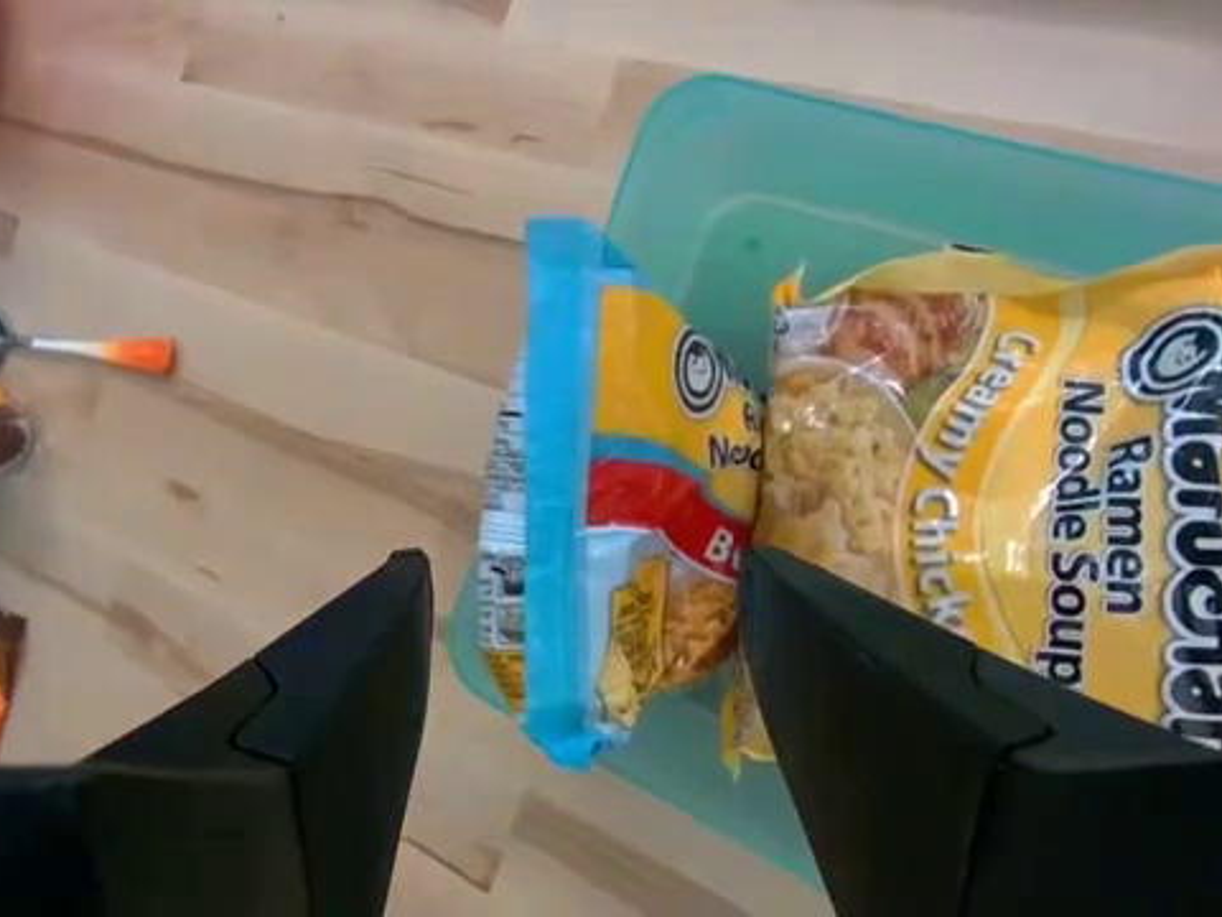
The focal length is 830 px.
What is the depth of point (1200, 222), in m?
0.228
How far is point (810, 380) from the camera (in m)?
0.207
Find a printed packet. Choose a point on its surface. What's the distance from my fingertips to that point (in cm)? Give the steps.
Where the fingertips would meet: pixel (605, 597), depth: about 10.9 cm
Printed packet: pixel (622, 475), depth: about 18.2 cm
Forward = object depth - fingertip depth = 18.2 - 10.9 = 7.3 cm
Right of the fingertips: about 1.1 cm
Down from the fingertips: about -1.4 cm
Straight-line distance = sqrt(forward^2 + right^2 + down^2) = sqrt(7.3^2 + 1.1^2 + (-1.4)^2) = 7.5 cm
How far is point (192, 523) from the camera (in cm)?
37.1
